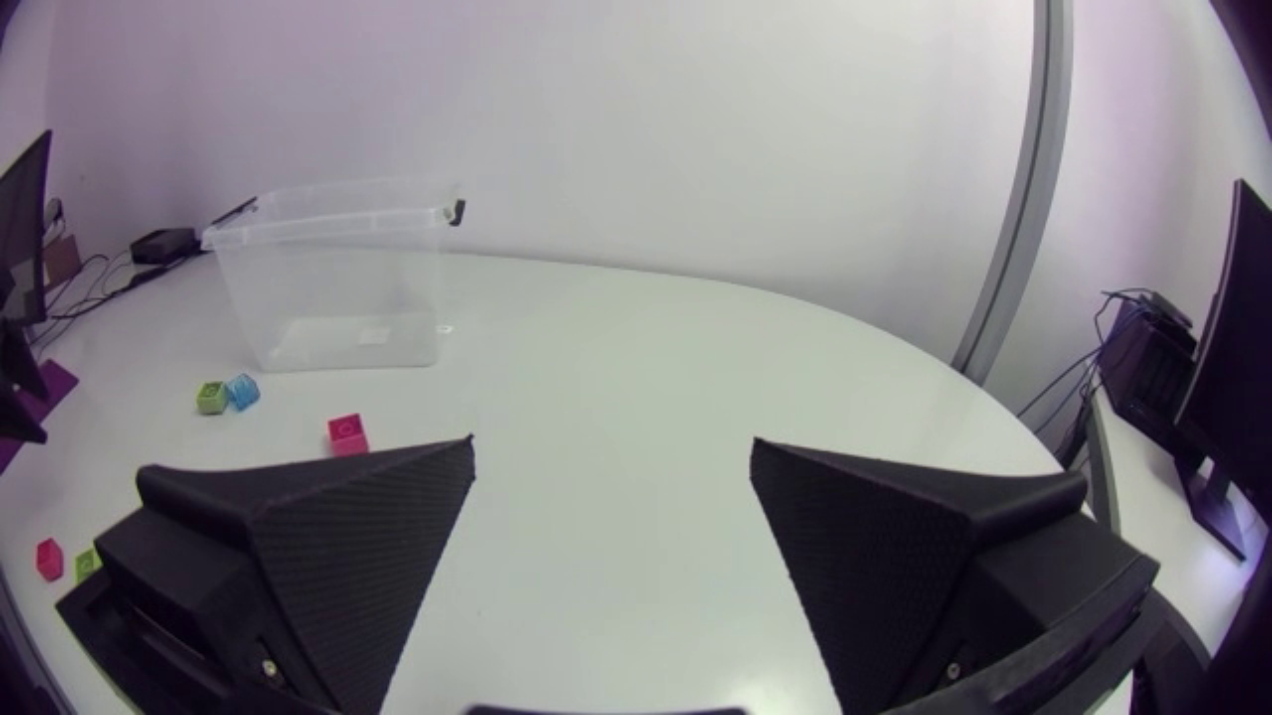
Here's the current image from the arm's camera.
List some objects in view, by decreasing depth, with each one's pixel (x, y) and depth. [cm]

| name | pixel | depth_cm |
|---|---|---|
| clear plastic box | [338, 275] | 37.8 |
| blue cube | [243, 392] | 34.8 |
| pink cube | [346, 435] | 33.1 |

